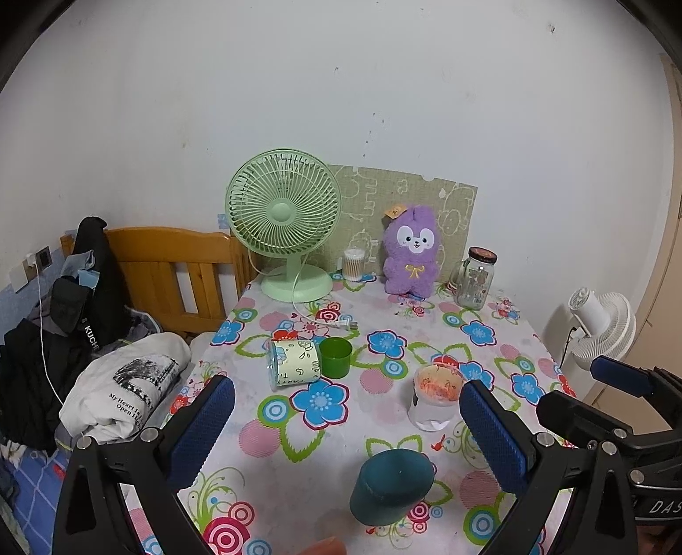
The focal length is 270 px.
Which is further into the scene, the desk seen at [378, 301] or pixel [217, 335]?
The desk seen at [378, 301].
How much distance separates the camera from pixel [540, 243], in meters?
0.661 m.
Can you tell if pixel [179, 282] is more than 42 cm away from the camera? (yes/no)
Yes.
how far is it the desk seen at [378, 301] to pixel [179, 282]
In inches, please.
24.9 in.
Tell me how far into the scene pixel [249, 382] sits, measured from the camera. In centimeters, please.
37.8 cm.
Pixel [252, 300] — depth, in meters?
0.587 m.
